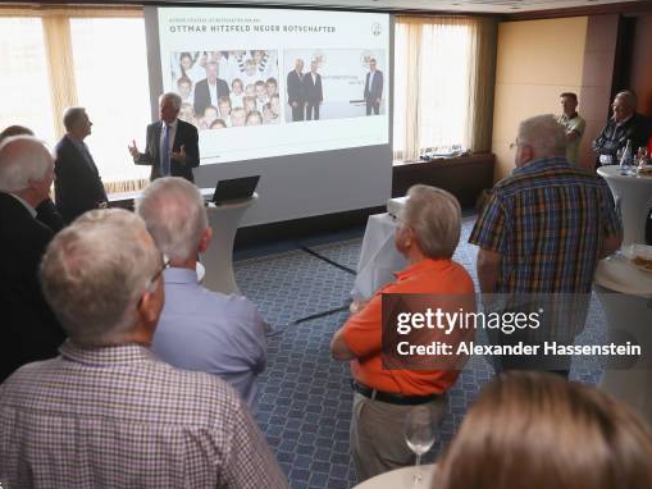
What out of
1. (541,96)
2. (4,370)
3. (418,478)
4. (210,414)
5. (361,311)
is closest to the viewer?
(210,414)

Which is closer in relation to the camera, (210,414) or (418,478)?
(210,414)

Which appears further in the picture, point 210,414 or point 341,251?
point 341,251

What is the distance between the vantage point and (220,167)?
558cm

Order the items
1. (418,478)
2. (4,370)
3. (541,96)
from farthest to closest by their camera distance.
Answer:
(541,96) → (4,370) → (418,478)

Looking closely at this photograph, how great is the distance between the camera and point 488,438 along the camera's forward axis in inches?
24.1

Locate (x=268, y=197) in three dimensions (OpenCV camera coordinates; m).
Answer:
(-0.61, -0.49, 6.00)

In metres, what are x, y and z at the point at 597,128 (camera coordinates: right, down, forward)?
(3.15, -1.34, 6.70)

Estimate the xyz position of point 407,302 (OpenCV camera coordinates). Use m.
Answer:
(0.25, 0.18, 1.75)

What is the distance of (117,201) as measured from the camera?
5244 millimetres

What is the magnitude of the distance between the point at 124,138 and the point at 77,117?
1346mm

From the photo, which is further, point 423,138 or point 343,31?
point 423,138

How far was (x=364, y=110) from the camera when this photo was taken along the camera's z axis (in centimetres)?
640

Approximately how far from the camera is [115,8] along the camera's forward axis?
5.07m

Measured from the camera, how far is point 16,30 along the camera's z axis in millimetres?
4757

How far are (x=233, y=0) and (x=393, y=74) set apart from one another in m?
2.10

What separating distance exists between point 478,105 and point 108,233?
7220 millimetres

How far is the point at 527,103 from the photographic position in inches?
290

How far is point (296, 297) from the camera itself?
4.78m

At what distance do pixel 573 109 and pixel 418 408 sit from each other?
545 cm

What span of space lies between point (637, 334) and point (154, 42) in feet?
14.3

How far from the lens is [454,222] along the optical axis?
6.00ft

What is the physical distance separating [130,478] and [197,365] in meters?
0.47
